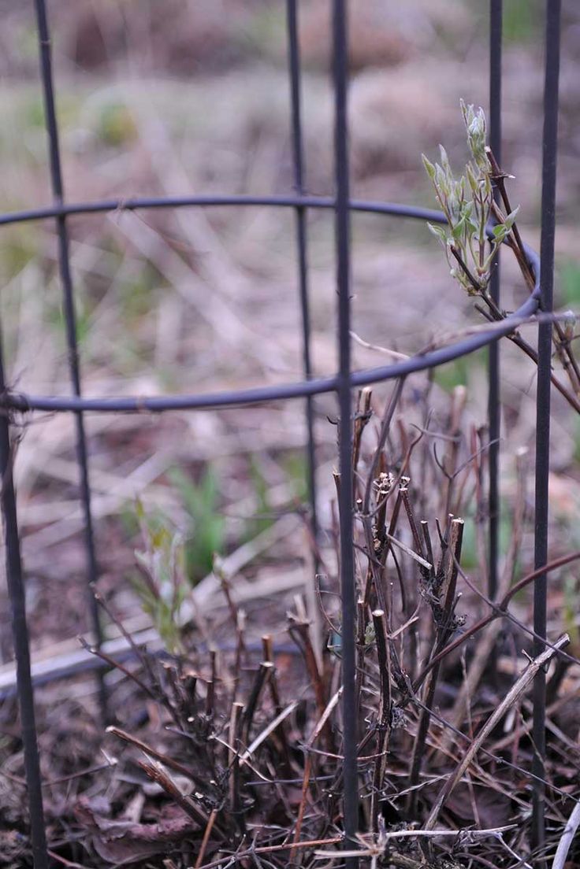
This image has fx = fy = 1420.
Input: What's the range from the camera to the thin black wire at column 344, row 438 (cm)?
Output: 49.2 cm
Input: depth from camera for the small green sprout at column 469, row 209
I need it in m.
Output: 0.519 m
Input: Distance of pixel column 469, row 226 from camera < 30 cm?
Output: no
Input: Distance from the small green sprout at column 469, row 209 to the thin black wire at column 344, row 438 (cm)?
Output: 9.9 cm
